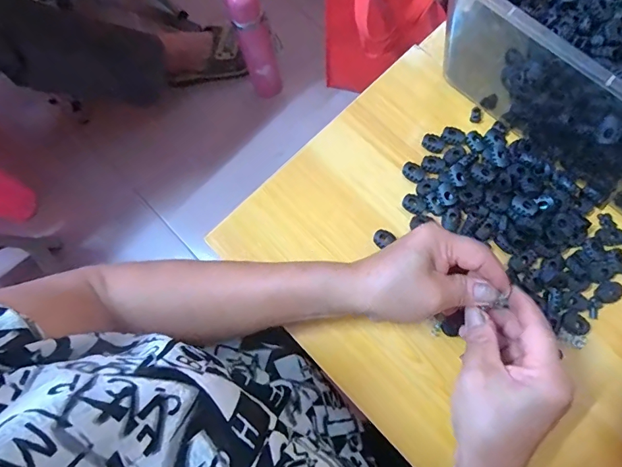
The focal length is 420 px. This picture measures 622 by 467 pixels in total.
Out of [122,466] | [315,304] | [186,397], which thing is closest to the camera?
[122,466]

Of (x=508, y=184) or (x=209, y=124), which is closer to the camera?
(x=508, y=184)

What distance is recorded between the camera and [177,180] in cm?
112.7

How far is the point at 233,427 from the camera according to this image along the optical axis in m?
0.24

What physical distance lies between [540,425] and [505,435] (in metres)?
0.02

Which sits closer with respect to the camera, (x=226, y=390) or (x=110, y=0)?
(x=226, y=390)

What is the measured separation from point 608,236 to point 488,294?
160 mm

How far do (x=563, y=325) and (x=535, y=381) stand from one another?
124 mm

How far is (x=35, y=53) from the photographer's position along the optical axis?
0.71 metres

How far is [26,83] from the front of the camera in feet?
2.41

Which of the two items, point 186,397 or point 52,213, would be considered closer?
point 186,397

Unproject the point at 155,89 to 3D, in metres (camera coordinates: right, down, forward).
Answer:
(-0.366, -0.342, 0.999)

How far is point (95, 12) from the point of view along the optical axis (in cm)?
82.0

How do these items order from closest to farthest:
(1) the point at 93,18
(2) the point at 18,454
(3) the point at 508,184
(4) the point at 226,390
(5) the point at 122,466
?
(2) the point at 18,454, (5) the point at 122,466, (4) the point at 226,390, (3) the point at 508,184, (1) the point at 93,18

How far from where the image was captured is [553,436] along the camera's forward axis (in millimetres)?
343

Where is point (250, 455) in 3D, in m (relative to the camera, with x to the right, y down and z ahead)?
(-0.033, 0.121, 0.237)

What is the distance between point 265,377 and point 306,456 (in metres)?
0.09

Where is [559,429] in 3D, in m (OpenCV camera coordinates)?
(0.207, 0.163, 0.344)

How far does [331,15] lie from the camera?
2.700 ft

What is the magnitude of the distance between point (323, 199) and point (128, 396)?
23.7 centimetres

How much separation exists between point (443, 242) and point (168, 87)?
91.0cm

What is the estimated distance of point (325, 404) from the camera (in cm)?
37.6

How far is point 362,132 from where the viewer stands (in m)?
0.43
